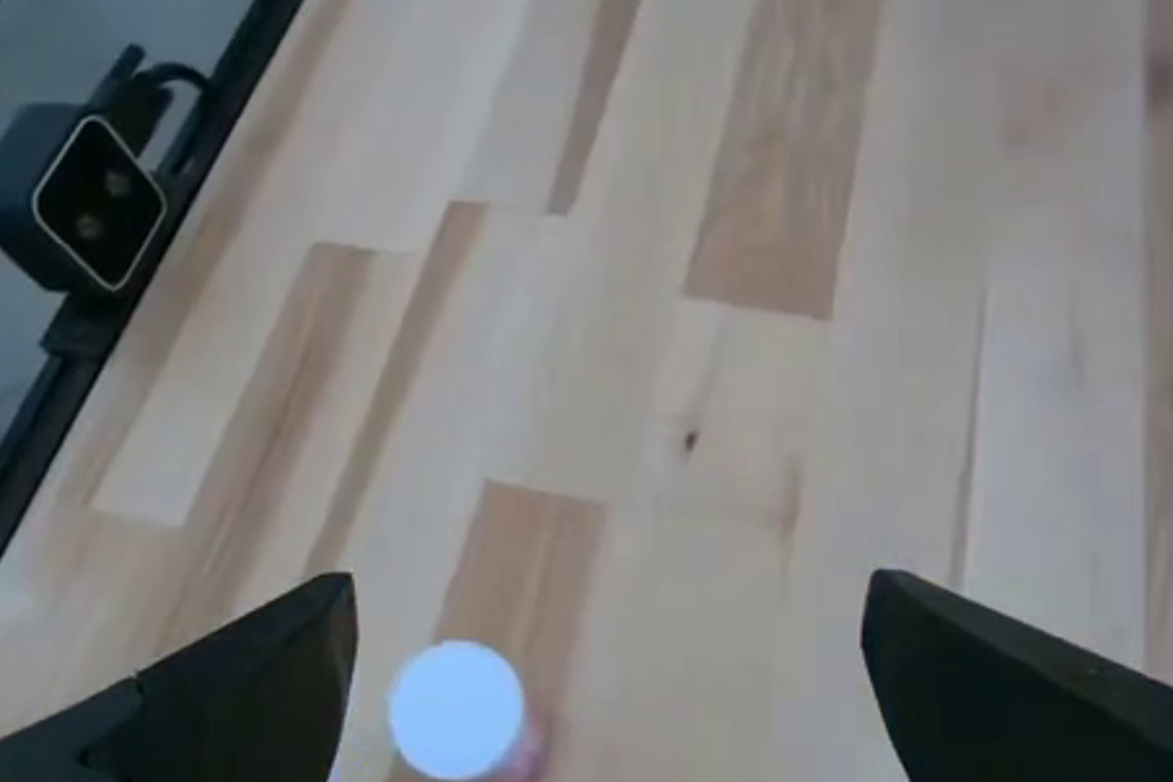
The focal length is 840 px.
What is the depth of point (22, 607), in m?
0.250
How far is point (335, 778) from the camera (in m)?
0.221
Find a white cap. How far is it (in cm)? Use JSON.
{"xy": [459, 697], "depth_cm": 16.5}
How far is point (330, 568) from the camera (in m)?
0.244
